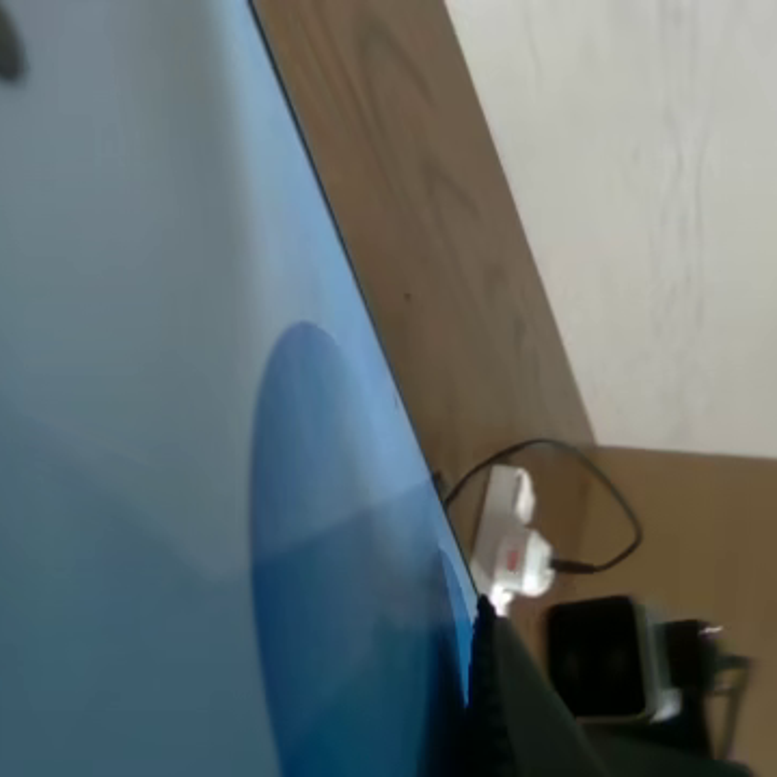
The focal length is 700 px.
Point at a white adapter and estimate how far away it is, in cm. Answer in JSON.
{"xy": [512, 573], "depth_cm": 55.2}
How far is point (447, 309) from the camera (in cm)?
47.5
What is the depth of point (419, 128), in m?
0.410
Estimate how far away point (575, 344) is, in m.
0.797
